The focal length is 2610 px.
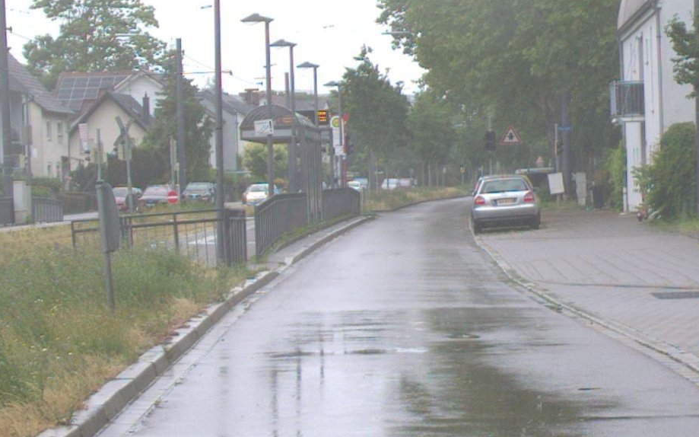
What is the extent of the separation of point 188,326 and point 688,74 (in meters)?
44.8

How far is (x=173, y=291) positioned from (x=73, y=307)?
5.28 metres

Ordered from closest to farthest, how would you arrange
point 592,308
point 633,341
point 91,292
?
point 633,341 → point 91,292 → point 592,308

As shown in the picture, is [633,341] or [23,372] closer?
[23,372]

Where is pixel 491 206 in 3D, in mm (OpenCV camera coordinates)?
(3669, -298, 67101)

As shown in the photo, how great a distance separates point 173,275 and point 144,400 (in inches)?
371

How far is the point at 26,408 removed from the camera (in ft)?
49.7

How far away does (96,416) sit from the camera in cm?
1478

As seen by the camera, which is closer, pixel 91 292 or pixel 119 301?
pixel 119 301

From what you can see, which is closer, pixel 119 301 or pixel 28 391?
pixel 28 391

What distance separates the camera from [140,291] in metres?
25.1

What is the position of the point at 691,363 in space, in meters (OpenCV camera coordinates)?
(2.61, 1.10, 19.89)

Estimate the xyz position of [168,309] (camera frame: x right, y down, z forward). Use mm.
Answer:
(-1587, 792, 22899)

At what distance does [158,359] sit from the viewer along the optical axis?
19.6 meters

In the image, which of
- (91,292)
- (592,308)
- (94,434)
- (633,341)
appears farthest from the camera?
(592,308)

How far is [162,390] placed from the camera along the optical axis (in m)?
18.3

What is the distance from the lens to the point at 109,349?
65.1 ft

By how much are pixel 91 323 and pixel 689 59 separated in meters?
47.5

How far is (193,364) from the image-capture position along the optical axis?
20.8 m

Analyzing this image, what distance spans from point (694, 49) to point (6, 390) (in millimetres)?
52849

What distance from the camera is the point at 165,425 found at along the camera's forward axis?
51.8ft

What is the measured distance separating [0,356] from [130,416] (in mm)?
915

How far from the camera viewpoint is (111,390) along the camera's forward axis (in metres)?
16.7
